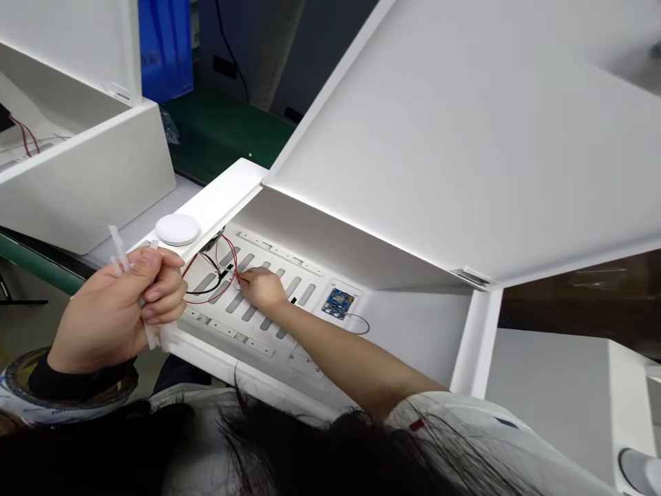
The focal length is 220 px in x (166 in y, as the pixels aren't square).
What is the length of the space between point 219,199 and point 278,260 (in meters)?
0.292

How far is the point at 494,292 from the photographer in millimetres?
391

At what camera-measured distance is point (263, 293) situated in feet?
1.244

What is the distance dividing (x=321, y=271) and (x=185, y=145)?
22.72 inches

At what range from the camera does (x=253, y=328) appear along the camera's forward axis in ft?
1.412

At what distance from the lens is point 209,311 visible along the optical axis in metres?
0.391

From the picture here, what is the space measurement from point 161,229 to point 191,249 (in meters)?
0.043

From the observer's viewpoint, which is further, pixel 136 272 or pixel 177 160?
pixel 177 160

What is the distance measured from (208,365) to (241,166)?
1.009ft

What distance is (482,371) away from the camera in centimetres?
32.6

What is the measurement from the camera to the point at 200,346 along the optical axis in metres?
0.183

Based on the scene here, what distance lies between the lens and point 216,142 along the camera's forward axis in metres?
0.542

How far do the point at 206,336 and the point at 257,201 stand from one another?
1.311 ft

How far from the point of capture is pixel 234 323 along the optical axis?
1.343 ft

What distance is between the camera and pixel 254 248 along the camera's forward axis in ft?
1.607

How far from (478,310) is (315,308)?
0.862ft

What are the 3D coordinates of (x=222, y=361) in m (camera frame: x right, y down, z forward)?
(-0.097, 0.144, 0.186)

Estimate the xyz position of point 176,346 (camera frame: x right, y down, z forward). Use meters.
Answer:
(-0.134, 0.121, 0.164)

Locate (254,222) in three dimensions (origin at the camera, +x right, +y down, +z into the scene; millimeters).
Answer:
(-172, -81, 490)
